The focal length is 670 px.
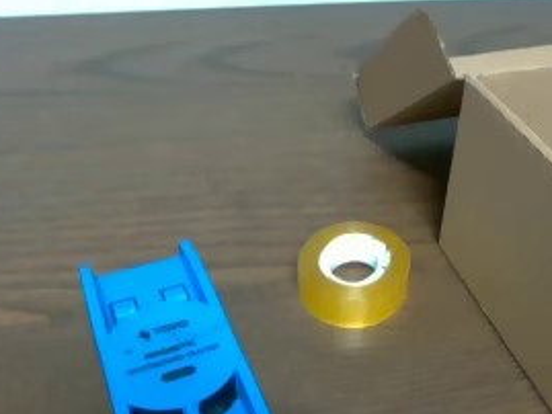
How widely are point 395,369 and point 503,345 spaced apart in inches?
2.12

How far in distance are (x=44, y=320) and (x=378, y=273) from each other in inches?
6.11

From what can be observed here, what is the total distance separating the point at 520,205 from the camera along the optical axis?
0.856 ft

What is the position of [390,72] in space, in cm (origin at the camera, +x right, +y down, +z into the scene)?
(6.4, -7.3, 36.3)

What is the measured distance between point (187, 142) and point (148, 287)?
0.453 feet

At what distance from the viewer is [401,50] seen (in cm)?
34.4

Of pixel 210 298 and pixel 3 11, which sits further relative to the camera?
pixel 3 11

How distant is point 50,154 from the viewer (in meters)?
0.425

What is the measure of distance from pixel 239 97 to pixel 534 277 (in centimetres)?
27.4

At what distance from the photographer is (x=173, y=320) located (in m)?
0.279

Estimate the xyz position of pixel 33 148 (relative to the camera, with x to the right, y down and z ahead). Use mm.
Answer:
(-145, -35, 432)

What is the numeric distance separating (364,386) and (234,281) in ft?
0.289

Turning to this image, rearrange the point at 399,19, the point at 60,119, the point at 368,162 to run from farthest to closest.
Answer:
1. the point at 399,19
2. the point at 60,119
3. the point at 368,162

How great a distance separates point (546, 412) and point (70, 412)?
0.646 feet

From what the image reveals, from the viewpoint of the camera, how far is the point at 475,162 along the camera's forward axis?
0.293 metres

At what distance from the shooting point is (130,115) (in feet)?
1.513

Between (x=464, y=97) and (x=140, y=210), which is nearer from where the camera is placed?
(x=464, y=97)

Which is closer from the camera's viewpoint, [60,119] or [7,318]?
[7,318]

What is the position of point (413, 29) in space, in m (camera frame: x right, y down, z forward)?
(0.067, -0.086, 0.322)

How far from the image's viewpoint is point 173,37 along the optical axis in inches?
21.86

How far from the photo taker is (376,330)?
30.6 centimetres

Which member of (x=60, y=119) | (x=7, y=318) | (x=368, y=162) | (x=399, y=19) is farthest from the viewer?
(x=399, y=19)

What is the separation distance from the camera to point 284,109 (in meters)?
0.465
